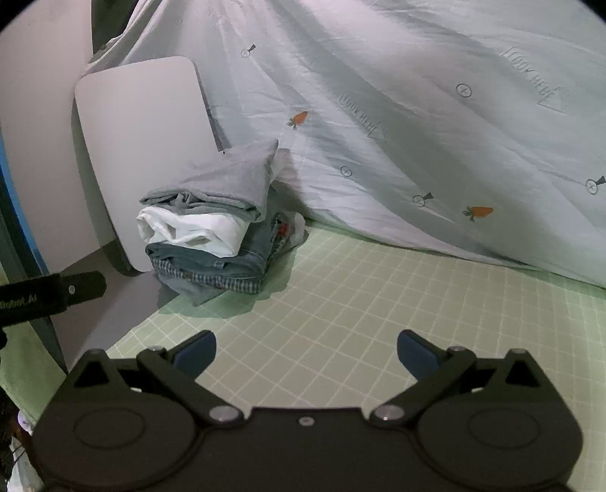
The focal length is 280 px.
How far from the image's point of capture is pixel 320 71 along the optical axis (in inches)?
21.91

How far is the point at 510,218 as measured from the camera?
432 mm

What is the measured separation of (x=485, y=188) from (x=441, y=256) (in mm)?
184

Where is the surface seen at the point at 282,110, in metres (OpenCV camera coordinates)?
(-0.070, -0.401, 0.667)

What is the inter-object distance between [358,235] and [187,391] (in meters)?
0.659

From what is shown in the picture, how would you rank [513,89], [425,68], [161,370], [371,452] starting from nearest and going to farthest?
[371,452] < [161,370] < [513,89] < [425,68]

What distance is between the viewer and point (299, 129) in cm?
67.6

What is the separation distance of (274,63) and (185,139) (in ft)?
1.110

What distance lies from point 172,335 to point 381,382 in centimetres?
39.0

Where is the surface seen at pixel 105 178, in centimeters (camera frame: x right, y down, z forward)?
(-57.1, -23.2, 61.1)

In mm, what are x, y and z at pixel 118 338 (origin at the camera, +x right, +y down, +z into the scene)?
(-413, 168, 492)

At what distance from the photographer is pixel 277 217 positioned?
0.641 meters

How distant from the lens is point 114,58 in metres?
0.676

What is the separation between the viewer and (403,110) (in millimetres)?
486

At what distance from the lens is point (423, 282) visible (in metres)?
0.510

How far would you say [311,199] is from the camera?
724 millimetres

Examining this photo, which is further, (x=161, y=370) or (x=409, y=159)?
(x=409, y=159)

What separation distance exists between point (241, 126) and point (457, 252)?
0.670 meters

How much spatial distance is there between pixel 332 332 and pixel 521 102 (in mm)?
524

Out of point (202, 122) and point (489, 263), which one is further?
point (202, 122)

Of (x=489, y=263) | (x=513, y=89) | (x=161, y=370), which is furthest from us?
(x=489, y=263)

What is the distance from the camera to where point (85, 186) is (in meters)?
0.647

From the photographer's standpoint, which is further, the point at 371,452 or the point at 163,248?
the point at 163,248
